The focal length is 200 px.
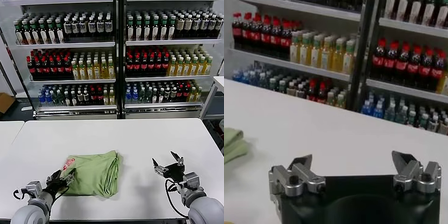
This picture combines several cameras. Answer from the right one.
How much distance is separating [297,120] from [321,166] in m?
0.171

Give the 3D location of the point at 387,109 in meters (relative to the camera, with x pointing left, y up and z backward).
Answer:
(-0.336, 0.014, -1.299)

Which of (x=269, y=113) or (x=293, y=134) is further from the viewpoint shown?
(x=269, y=113)

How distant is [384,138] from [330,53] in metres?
0.934

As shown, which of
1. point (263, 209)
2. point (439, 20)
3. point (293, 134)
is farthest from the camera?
point (439, 20)

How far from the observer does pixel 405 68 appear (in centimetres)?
119.7

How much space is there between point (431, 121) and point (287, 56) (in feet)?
3.388

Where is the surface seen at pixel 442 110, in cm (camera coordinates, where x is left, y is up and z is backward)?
(-72.9, 1.0, -133.8)

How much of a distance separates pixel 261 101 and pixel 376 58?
834 mm

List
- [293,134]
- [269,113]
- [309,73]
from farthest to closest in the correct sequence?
[309,73]
[269,113]
[293,134]

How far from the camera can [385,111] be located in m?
1.308

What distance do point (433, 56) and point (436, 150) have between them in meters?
0.880

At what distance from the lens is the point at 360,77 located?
1.187 m

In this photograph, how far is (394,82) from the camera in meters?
1.229

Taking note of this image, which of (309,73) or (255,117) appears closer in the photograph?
(255,117)

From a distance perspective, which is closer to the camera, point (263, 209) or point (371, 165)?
point (263, 209)

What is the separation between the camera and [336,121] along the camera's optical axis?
524 millimetres

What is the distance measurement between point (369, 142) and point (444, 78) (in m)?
0.930

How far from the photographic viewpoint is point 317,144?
0.422m

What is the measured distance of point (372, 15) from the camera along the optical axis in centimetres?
105.7

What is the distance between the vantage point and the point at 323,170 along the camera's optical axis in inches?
14.06

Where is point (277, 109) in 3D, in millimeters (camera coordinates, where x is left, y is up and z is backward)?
(151, 5, -537)

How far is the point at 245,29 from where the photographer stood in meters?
1.380
